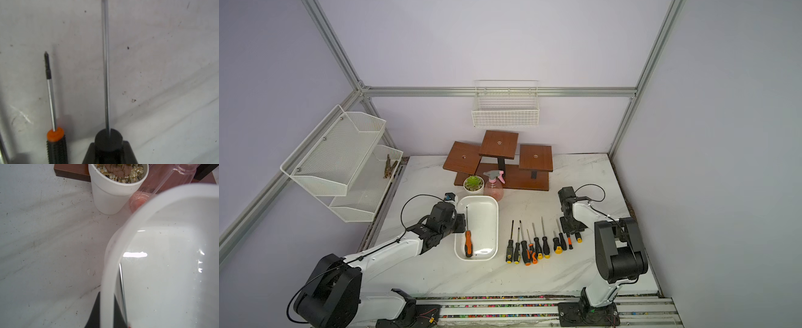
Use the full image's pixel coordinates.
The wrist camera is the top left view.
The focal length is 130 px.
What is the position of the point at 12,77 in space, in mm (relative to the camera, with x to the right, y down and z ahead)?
(-58, -3, 76)

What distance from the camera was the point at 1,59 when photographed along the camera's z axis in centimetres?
7.1

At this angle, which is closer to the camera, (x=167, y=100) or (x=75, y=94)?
(x=75, y=94)

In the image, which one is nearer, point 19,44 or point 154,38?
point 19,44

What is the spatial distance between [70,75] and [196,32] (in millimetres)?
111

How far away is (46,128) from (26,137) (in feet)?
0.045

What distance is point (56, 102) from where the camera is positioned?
89 mm

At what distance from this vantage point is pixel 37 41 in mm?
74

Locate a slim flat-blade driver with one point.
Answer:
[105, 59]

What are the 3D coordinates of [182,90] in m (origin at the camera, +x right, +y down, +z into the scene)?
(0.071, 0.008, 0.126)

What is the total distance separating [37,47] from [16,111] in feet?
0.136

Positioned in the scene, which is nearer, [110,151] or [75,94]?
[110,151]

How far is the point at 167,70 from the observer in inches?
4.42

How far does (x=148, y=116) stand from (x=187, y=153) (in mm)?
88

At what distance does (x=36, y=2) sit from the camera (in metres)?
0.069

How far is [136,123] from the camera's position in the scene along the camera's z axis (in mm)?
119

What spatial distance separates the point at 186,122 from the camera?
143 millimetres

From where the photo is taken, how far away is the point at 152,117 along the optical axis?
0.124 m
